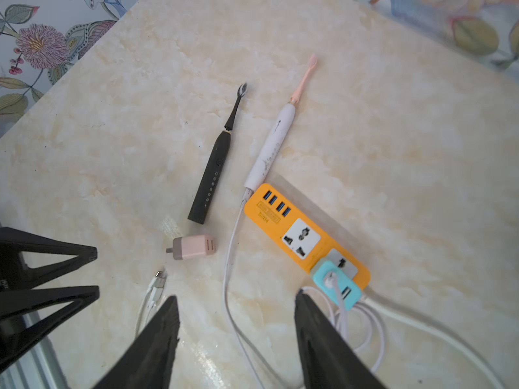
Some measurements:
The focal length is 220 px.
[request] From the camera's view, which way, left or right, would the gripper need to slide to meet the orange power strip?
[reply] Right.
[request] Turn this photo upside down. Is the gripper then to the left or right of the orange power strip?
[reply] Right.
